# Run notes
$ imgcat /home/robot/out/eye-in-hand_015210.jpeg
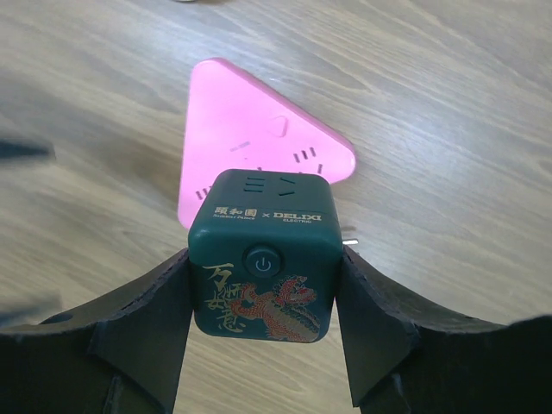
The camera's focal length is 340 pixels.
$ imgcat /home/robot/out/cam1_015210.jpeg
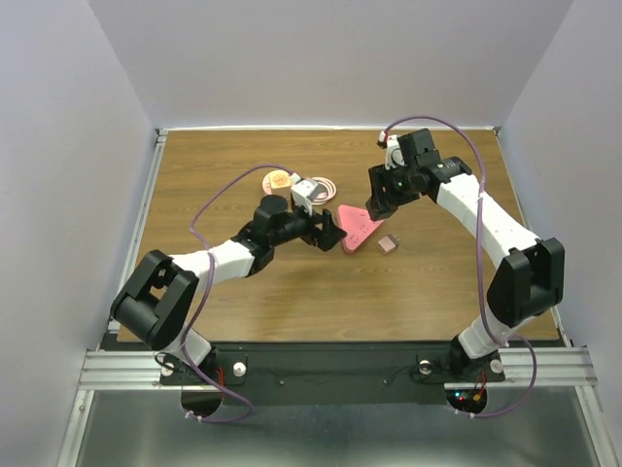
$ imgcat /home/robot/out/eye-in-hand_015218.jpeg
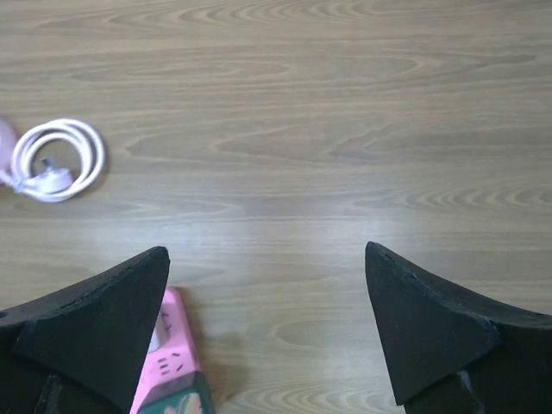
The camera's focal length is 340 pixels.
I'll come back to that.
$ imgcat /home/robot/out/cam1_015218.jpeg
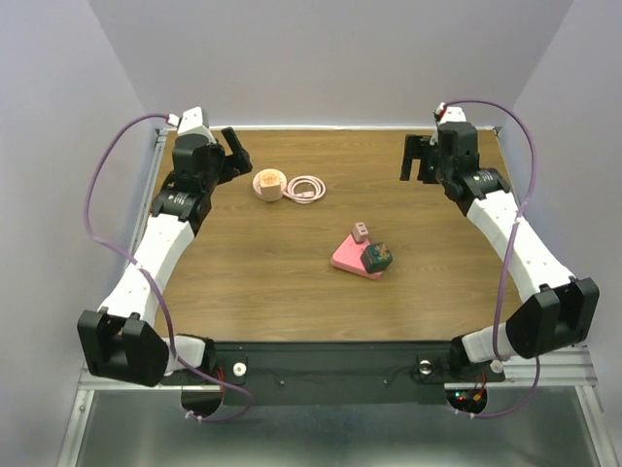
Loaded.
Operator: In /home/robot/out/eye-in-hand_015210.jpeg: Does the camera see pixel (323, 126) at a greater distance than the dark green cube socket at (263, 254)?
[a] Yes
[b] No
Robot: a
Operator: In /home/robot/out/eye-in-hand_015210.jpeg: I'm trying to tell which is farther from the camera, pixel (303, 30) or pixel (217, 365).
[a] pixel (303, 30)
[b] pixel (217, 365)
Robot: b
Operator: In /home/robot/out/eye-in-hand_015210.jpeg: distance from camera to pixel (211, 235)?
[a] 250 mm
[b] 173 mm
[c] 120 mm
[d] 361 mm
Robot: c
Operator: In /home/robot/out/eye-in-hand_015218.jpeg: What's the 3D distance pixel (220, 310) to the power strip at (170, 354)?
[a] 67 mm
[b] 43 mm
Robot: a
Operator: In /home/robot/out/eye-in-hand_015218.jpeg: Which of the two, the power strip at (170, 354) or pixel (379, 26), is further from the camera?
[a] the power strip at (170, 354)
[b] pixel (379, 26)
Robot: b
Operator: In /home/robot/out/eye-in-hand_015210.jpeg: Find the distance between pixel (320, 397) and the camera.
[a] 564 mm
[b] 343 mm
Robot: b
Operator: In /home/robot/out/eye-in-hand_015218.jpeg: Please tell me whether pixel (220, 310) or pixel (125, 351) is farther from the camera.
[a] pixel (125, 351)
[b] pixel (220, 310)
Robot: b
